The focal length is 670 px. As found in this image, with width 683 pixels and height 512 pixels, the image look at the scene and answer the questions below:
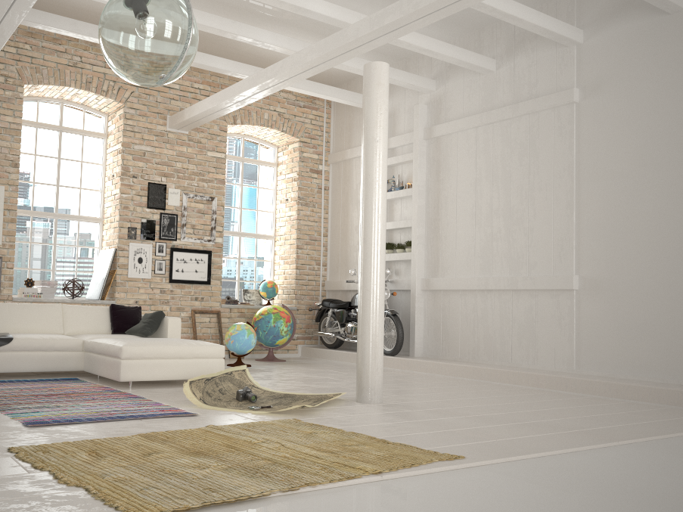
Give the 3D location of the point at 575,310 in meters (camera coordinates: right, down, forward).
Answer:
(2.72, 0.64, 8.35)

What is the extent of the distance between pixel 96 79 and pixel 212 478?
771 cm

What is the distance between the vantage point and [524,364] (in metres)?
8.75

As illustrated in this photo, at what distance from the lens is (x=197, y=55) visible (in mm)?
8999

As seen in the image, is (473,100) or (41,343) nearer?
(41,343)

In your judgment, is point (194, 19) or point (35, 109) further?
point (35, 109)

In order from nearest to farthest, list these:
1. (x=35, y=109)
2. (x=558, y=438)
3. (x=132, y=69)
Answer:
(x=132, y=69)
(x=558, y=438)
(x=35, y=109)

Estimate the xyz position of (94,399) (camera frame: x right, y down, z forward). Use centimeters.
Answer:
(-205, 120, 541)

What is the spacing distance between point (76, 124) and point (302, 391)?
5.80 m

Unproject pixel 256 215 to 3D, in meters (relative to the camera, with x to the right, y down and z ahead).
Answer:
(-1.51, -0.71, 11.81)

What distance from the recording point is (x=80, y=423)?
434cm

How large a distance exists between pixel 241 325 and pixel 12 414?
4719 millimetres

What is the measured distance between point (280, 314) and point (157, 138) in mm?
3246

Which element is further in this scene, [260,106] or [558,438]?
[260,106]

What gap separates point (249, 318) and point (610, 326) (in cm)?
529

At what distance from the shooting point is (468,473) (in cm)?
371

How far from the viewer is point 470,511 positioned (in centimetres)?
299

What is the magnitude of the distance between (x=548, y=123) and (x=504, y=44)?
1378 mm

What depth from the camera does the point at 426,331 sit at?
33.0ft

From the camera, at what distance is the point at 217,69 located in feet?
30.4

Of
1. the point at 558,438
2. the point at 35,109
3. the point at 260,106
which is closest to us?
the point at 558,438

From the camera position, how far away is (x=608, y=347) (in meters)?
8.02

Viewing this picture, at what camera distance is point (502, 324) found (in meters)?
9.08
